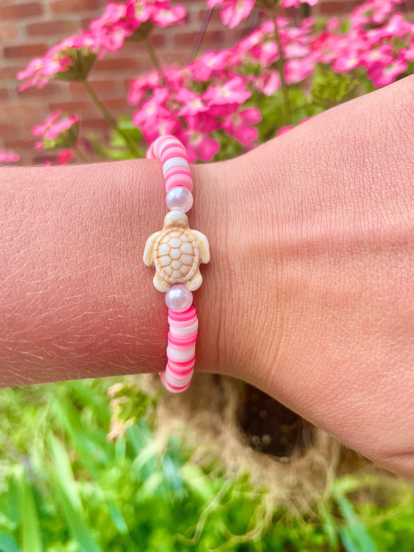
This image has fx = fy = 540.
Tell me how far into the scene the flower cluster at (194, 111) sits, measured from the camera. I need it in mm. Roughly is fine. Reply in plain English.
It's roughly 167 mm from the lens.
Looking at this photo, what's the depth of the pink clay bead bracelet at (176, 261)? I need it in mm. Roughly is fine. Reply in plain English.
I'd say 145 mm.
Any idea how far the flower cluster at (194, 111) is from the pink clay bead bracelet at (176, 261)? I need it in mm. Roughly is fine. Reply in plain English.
Roughly 52 mm.
